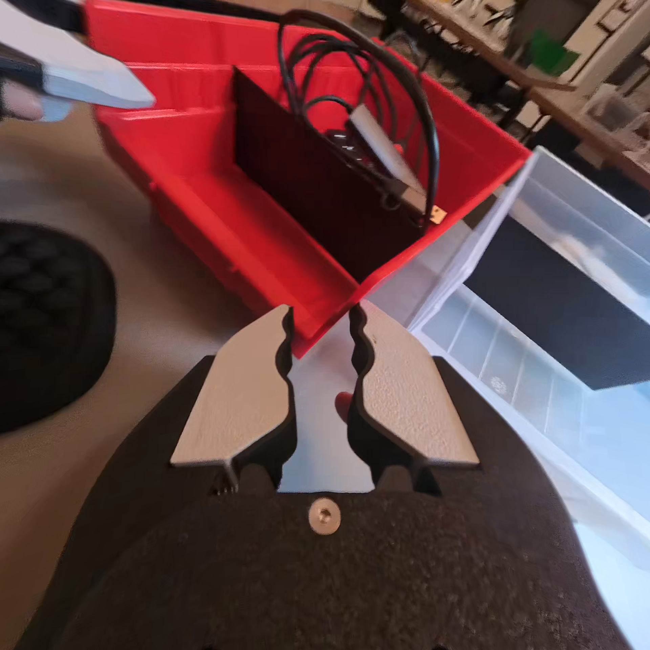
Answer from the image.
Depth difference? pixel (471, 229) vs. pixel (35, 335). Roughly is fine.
0.23 m.
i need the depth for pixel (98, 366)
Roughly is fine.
0.15 m.
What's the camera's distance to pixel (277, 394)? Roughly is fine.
0.08 m.
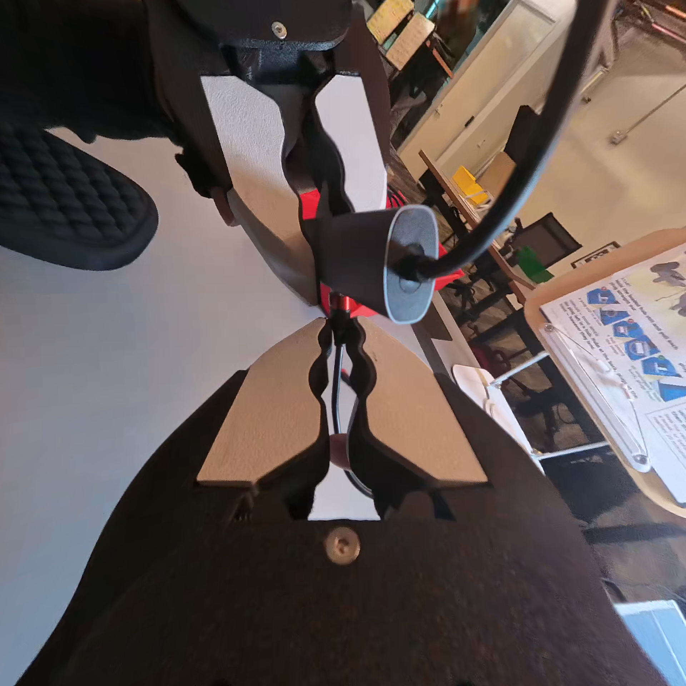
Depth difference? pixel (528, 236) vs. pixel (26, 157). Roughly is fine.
2.46 m.
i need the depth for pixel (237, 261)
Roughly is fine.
0.34 m.
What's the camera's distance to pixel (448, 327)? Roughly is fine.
0.63 m.
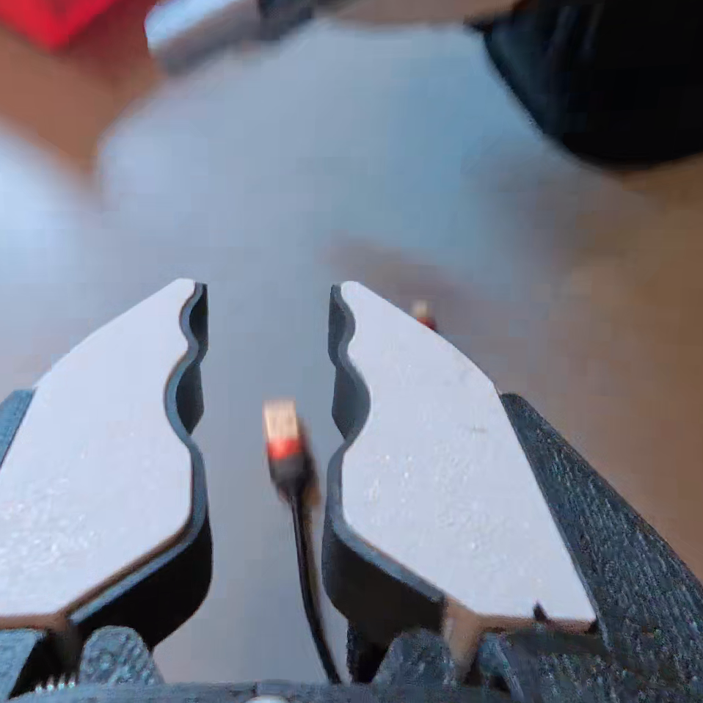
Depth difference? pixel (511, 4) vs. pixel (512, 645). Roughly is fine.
0.10 m.
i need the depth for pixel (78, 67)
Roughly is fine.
0.28 m.
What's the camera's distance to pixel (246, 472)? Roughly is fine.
0.22 m.
